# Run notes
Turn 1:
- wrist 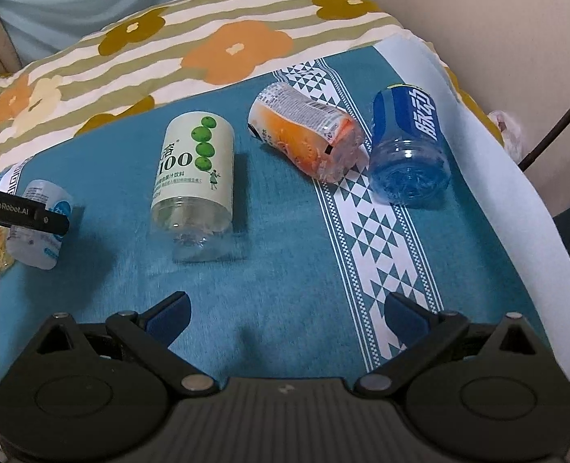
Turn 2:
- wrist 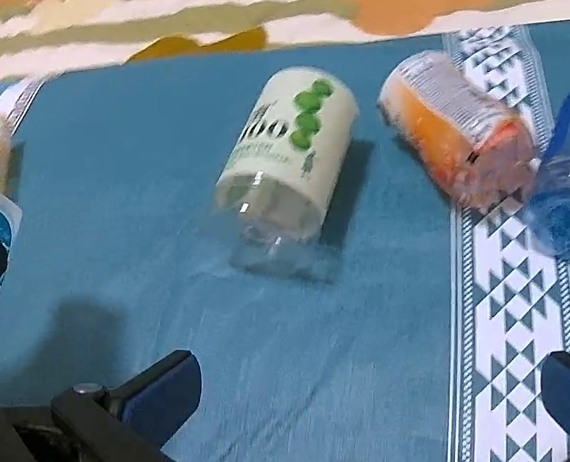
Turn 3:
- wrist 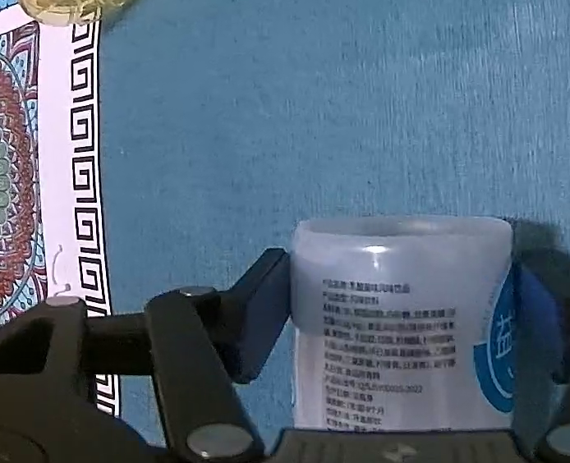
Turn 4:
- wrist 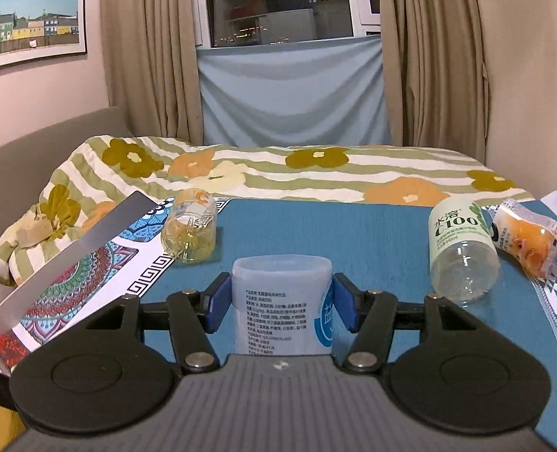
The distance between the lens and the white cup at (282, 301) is 11.6 cm.
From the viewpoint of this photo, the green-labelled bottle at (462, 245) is 17.3 cm away.
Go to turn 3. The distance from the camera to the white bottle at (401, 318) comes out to 11.7 cm.
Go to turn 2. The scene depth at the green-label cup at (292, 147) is 27.5 cm.
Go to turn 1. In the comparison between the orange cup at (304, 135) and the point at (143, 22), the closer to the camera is the orange cup at (304, 135).
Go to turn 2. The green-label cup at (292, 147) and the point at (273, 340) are 10.2 cm apart.
